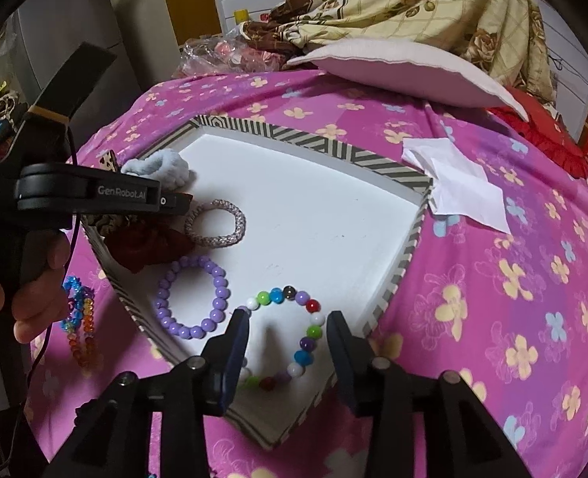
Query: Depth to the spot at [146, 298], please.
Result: 0.173 metres
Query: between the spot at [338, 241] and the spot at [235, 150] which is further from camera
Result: the spot at [235, 150]
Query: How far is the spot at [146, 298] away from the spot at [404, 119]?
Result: 0.417 metres
